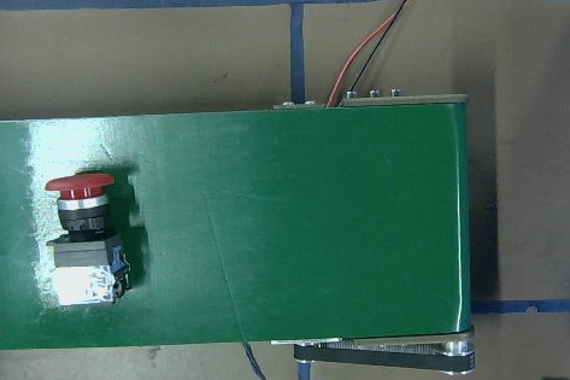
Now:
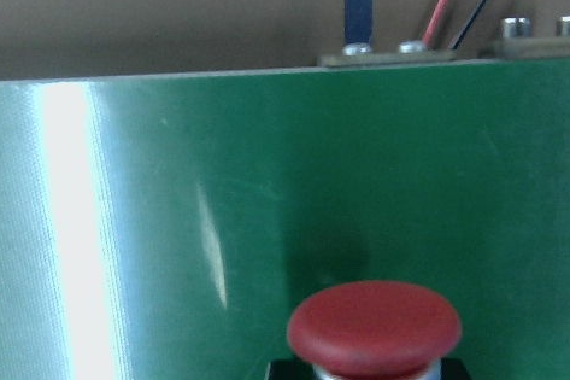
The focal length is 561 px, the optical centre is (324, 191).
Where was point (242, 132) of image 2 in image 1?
[240, 136]
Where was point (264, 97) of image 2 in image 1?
[249, 121]
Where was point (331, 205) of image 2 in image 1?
[276, 166]
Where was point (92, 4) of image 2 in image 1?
[170, 87]
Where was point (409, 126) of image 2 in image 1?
[306, 133]
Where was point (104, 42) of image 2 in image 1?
[174, 105]
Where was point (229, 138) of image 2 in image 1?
[234, 138]
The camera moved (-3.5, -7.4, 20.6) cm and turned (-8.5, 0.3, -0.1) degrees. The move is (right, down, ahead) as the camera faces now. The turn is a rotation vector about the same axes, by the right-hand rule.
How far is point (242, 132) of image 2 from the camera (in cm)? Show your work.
In image 1: (240, 136)
Lens distortion: small
With the camera's turn undone = (240, 136) rotated by (8.5, -0.3, 0.1) degrees = (235, 50)
Shift in y = 50 − 132 = -82 px
Pixels from centre = 50 − 191 = -141 px
Depth = (focal length × move down − pixels from centre × move ahead) / shift = (561 × (-7.4) − (-141) × 20.6) / (-82) = (-4151.4 − (-2904.6)) / (-82) = -1246.8 / (-82) = 15.2 cm
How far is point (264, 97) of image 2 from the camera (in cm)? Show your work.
In image 1: (249, 121)
Lens distortion: small
With the camera's turn undone = (249, 121) rotated by (8.5, -0.3, 0.1) degrees = (244, 34)
Shift in y = 34 − 97 = -63 px
Pixels from centre = 34 − 191 = -157 px
Depth = (focal length × move down − pixels from centre × move ahead) / shift = (561 × (-7.4) − (-157) × 20.6) / (-63) = (-4151.4 − (-3234.2)) / (-63) = -917.2 / (-63) = 14.6 cm
